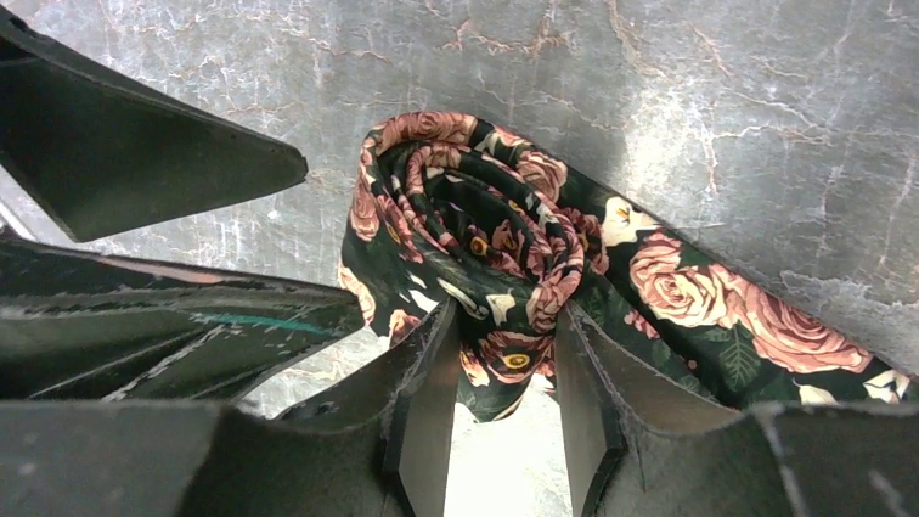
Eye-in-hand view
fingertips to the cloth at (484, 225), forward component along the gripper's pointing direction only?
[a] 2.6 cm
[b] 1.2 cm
[a] 2.6 cm
